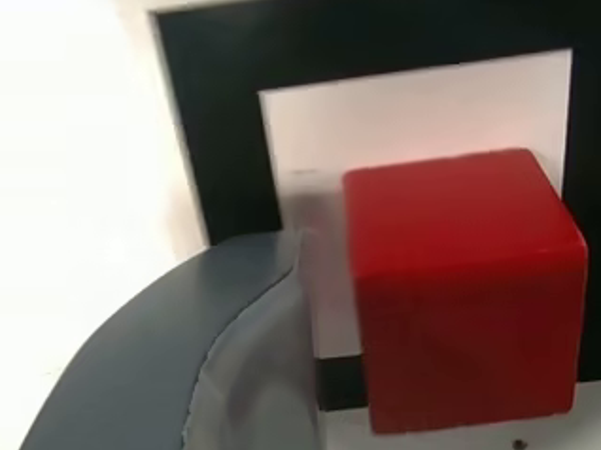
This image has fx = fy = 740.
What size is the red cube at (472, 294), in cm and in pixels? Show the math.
True span ≈ 5.4 cm
Endpoints: (455, 157), (489, 423)
Span in pixels = √((489 − 455)² + (423 − 157)²) = 268 px
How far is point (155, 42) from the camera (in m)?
0.141
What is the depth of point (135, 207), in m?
0.161
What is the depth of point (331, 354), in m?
0.187
